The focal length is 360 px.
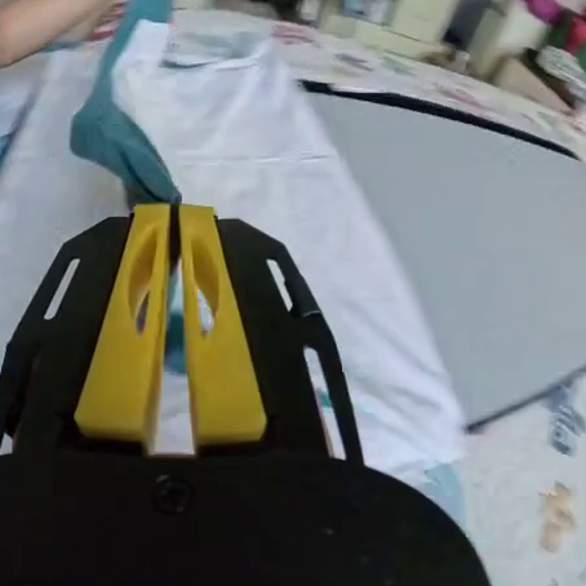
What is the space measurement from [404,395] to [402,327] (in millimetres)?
80

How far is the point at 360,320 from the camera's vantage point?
1.336 feet

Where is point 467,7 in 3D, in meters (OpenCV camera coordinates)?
(2.426, -3.169, 3.424)

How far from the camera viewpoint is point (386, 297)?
0.438 m

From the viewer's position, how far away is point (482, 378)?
417 millimetres

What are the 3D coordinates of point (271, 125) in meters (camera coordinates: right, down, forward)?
(-0.025, -0.270, 0.558)

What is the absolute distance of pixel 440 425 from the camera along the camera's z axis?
0.366m

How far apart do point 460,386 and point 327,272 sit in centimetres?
20.0

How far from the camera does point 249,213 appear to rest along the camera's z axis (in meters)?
0.442

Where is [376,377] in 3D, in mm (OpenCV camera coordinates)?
(86, 85, 374)

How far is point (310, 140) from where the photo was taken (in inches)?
22.41

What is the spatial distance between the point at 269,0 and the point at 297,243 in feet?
14.603

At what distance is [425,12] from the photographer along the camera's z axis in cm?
335.3

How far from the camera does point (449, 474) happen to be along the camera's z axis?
1.109ft

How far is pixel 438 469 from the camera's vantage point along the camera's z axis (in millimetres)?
337
